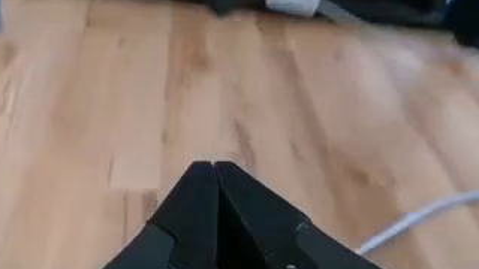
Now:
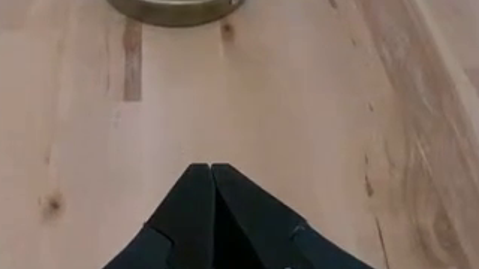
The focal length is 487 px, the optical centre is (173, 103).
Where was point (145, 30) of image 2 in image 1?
out of view
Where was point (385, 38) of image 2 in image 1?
out of view
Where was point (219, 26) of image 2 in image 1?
out of view
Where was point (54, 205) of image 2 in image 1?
out of view
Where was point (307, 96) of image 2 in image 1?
out of view
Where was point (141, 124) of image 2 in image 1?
out of view
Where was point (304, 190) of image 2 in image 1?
out of view
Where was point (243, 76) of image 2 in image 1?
out of view
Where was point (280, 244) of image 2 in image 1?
on the gripper
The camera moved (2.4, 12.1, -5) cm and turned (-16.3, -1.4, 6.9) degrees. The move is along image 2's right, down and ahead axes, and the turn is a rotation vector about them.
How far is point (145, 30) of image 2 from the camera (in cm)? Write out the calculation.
Same point in image 1: out of view, so can't triangulate
Depth by eye ≈ 29.0 cm
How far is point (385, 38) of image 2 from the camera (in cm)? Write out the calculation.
Same point in image 1: out of view, so can't triangulate
Depth by eye ≈ 28.6 cm
